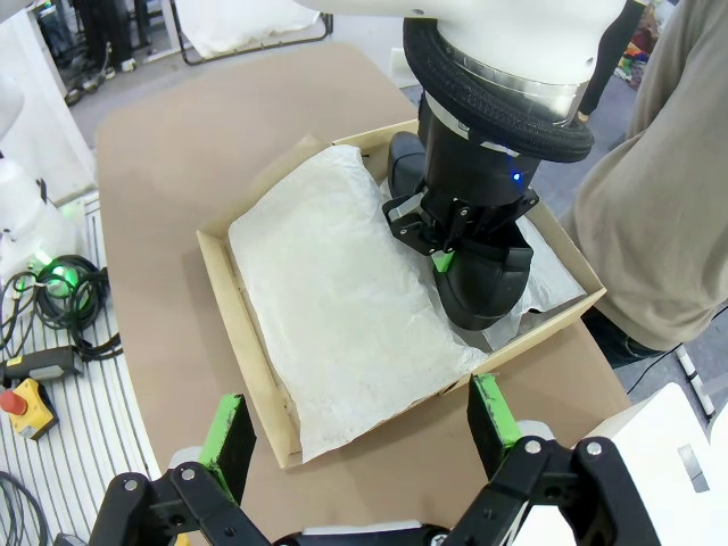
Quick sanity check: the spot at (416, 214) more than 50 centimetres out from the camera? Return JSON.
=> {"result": false}
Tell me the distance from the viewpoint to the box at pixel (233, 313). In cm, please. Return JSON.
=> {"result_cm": 49.0}
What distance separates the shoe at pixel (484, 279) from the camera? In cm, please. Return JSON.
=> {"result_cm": 33.2}
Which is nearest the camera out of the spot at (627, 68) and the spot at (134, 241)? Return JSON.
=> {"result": "spot at (134, 241)"}
